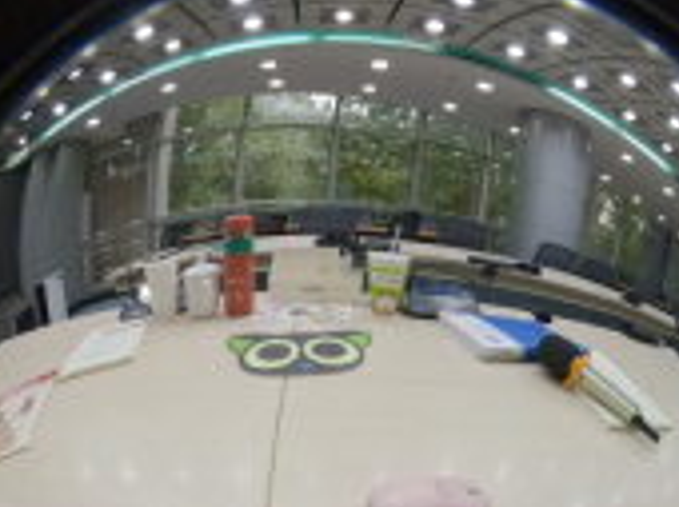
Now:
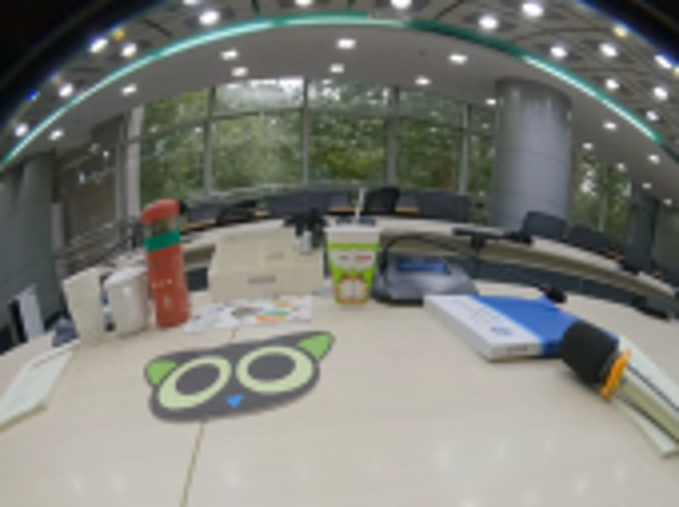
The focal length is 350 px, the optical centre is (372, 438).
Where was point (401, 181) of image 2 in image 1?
[423, 204]
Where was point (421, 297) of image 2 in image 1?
[436, 313]
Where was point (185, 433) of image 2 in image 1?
[272, 383]
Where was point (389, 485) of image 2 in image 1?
[412, 418]
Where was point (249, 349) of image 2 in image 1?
[310, 337]
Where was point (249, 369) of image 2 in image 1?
[313, 349]
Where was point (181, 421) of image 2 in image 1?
[268, 375]
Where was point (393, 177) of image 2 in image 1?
[416, 200]
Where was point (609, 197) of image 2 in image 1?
[624, 229]
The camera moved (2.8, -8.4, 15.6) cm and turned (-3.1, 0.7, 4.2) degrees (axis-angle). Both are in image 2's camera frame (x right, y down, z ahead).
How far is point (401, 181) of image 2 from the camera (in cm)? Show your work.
In image 1: (423, 204)
Lens distortion: too large to triangulate
Depth ≈ 409.0 cm
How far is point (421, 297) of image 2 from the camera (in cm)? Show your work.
In image 1: (436, 313)
Lens distortion: too large to triangulate
Depth ≈ 56.1 cm
